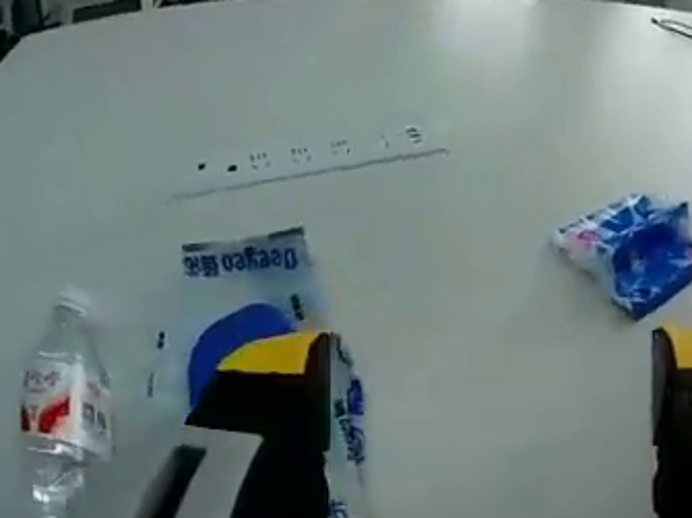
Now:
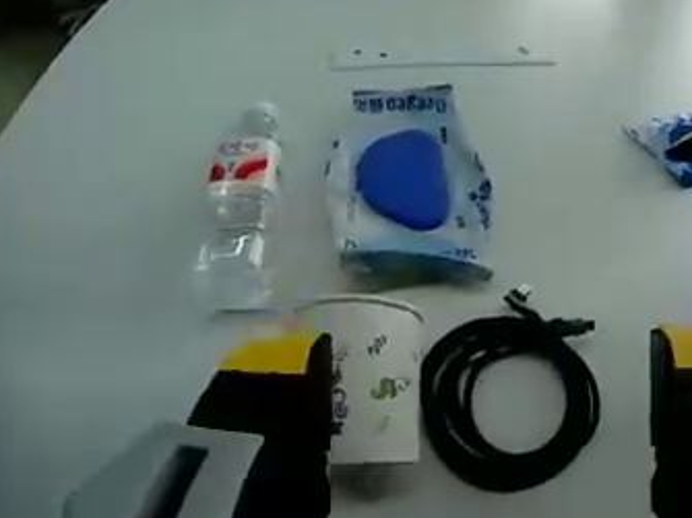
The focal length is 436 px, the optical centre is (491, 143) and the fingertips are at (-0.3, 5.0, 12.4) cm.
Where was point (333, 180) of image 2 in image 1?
[158, 402]
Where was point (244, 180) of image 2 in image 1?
[48, 433]
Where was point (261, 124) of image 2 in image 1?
[67, 330]
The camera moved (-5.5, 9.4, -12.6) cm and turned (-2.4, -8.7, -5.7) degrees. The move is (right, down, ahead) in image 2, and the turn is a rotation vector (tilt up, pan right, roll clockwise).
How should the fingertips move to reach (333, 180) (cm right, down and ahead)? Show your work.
Same point in image 1: (158, 402)
Lens distortion: too large to triangulate
Depth ≈ 32.2 cm
Right of the camera ≈ -12.2 cm
Down from the camera ≈ 2.9 cm
From the fingertips = (right, down, depth) − fingertips = (-12.2, 2.9, 32.2) − (-0.3, 5.0, 12.4) = (-11.9, -2.1, 19.8) cm
Between the fingers? no
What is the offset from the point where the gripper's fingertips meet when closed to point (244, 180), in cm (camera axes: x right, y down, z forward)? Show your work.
Same point in image 1: (48, 433)
Lens distortion: too large to triangulate
Depth ≈ 24.8 cm
Right of the camera ≈ -15.9 cm
Down from the camera ≈ 2.4 cm
From the fingertips = (right, down, depth) − fingertips = (-15.9, 2.4, 24.8) − (-0.3, 5.0, 12.4) = (-15.6, -2.6, 12.4) cm
Between the fingers? no
